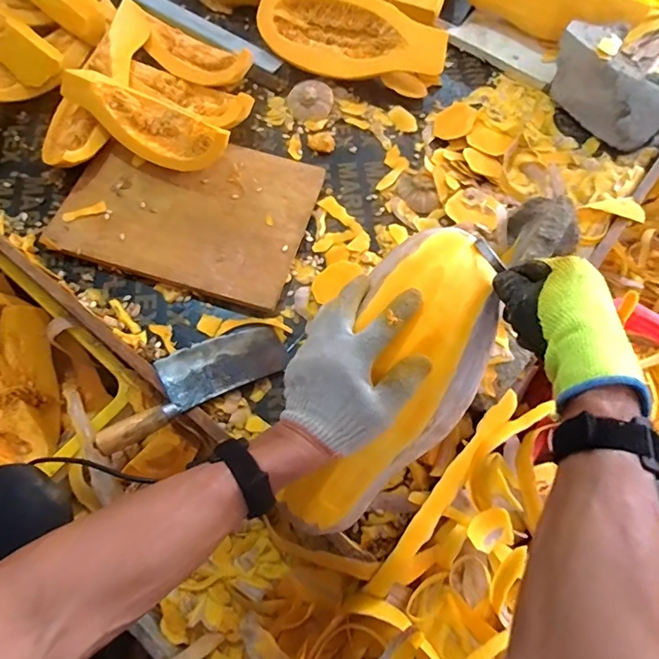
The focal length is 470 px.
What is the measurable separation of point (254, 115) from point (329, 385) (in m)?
0.628

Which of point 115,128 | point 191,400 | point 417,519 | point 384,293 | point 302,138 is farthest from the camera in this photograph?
point 302,138

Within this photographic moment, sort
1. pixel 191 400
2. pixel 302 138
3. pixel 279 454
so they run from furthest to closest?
pixel 302 138
pixel 191 400
pixel 279 454

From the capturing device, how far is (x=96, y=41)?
2.770 ft

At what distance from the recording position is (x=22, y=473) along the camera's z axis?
44.9 centimetres

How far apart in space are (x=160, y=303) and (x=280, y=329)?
0.187m

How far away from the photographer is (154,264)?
0.701 m

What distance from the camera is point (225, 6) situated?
3.158ft

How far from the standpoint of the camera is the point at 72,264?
718 mm

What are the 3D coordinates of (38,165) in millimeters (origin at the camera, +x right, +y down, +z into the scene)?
(-489, -275, 784)

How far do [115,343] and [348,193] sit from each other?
438mm

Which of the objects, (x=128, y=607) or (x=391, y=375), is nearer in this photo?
(x=128, y=607)

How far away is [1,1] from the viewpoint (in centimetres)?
92.2

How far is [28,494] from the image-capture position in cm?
43.9

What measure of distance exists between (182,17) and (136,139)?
359 millimetres

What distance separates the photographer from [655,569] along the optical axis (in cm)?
25.2

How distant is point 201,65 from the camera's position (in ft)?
2.710

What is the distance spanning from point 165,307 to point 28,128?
441mm

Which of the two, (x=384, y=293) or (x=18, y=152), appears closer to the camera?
(x=384, y=293)

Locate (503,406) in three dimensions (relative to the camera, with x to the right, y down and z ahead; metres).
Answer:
(0.230, 0.102, 0.618)

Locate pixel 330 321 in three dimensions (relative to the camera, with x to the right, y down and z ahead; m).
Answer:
(0.001, -0.008, 0.451)

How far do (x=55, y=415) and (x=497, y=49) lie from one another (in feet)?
3.481
